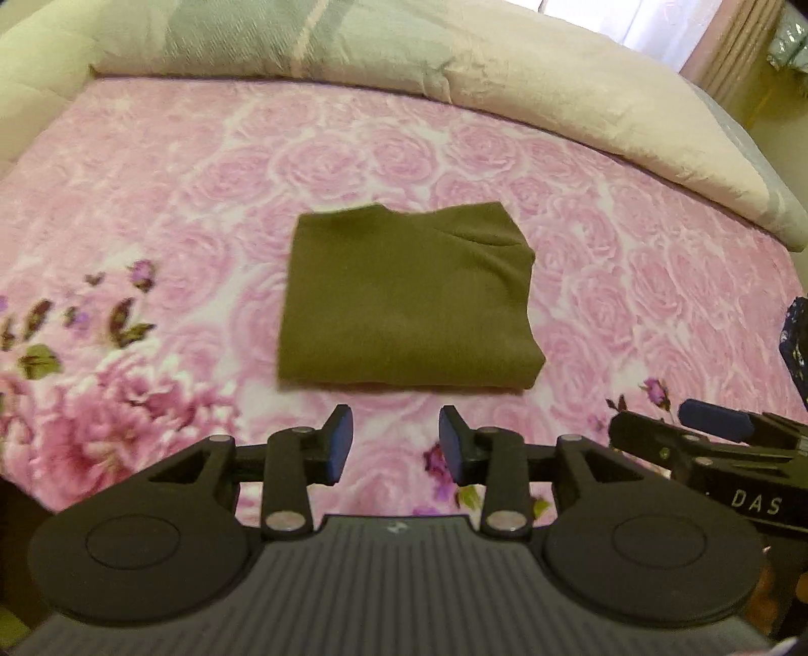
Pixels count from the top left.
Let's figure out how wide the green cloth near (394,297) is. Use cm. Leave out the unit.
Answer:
23.1
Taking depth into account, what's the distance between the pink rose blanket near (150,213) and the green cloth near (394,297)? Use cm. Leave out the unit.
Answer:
34.5
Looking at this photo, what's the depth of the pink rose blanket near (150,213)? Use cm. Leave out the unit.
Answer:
39.7
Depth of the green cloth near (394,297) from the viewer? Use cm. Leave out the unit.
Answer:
33.1
